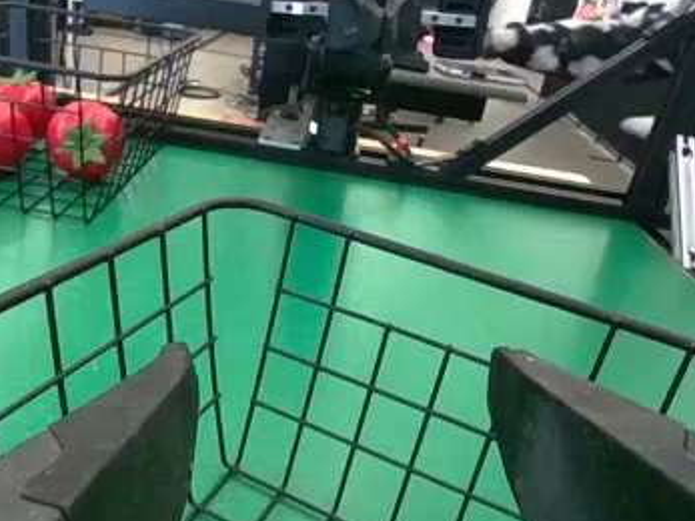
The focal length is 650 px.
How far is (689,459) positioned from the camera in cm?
7.0

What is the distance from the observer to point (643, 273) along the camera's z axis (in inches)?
25.48

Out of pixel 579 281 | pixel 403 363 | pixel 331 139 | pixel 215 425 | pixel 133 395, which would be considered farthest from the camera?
pixel 331 139

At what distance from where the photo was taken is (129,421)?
0.244ft

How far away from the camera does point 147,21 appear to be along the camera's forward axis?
1.094 metres

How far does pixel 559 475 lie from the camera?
85mm

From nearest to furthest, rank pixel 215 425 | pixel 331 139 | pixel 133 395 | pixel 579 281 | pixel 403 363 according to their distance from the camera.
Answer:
1. pixel 133 395
2. pixel 215 425
3. pixel 403 363
4. pixel 579 281
5. pixel 331 139

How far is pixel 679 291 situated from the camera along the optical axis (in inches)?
24.45

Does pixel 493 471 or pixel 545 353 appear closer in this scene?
pixel 493 471

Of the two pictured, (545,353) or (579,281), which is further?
(579,281)

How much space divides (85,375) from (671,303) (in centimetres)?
49.8

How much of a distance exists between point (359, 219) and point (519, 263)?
0.155 metres

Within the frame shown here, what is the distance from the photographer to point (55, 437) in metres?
0.070

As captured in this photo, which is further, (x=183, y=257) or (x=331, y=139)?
(x=331, y=139)

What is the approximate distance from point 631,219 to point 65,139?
62.8 cm

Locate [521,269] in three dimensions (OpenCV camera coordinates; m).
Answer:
(0.156, 0.008, 0.605)

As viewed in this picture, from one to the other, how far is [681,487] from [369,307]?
420 mm

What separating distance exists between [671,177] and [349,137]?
35.1 cm

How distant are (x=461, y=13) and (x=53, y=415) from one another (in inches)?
18.00

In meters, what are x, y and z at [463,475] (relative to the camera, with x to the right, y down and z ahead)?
(0.057, 0.108, 0.331)

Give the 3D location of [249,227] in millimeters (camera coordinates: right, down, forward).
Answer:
(-88, -29, 572)

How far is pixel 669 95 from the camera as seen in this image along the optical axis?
0.737 meters

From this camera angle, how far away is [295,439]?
12.04 inches
